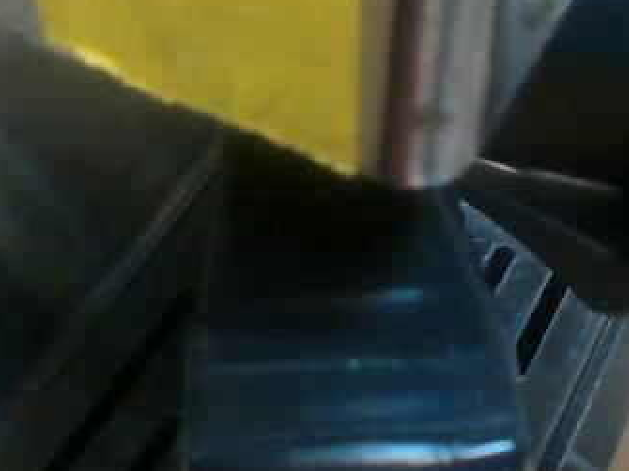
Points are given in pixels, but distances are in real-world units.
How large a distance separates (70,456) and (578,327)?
0.399ft

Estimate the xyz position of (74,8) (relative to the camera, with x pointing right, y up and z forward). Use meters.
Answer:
(-0.015, 0.014, 0.076)

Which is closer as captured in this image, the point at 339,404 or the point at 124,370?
the point at 339,404

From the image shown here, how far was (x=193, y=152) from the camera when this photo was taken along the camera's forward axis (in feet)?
0.99

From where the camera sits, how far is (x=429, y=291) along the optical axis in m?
0.09

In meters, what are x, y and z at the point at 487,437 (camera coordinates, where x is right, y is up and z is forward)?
(0.013, -0.015, 0.083)

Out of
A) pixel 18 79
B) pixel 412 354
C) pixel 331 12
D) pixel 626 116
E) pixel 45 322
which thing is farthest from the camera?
pixel 45 322

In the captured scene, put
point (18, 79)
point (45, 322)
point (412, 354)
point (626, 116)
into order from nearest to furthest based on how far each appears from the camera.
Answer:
point (412, 354)
point (626, 116)
point (18, 79)
point (45, 322)

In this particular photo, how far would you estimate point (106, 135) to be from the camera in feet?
0.85

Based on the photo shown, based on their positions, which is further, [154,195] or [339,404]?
[154,195]

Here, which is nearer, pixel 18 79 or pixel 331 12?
pixel 331 12

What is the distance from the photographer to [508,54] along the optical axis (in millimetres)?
73

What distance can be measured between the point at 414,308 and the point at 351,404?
1.1cm

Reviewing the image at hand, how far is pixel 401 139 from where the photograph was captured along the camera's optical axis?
7.2cm

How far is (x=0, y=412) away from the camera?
254 mm

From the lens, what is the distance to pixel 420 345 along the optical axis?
0.09 meters

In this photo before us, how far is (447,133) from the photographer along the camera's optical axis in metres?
0.07

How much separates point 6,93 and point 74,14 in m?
0.15

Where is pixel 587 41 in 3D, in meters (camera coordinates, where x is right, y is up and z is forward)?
(0.039, 0.027, 0.168)

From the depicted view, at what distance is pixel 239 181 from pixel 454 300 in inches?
0.84

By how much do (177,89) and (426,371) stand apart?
0.093ft

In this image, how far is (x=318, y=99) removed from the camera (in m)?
0.07
